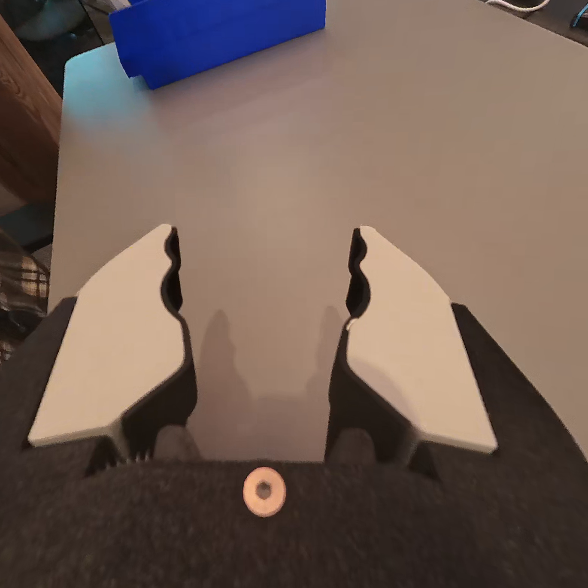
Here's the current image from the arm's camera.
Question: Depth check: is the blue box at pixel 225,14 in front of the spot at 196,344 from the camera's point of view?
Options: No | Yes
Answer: No

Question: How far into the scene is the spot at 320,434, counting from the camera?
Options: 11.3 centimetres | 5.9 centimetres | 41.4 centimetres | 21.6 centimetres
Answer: 21.6 centimetres

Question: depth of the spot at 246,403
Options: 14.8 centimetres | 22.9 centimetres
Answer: 22.9 centimetres

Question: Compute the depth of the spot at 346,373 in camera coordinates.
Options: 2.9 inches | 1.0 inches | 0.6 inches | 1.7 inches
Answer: 2.9 inches

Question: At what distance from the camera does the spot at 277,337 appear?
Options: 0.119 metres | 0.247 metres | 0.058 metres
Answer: 0.247 metres

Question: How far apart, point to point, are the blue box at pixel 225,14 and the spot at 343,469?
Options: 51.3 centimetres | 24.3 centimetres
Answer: 51.3 centimetres

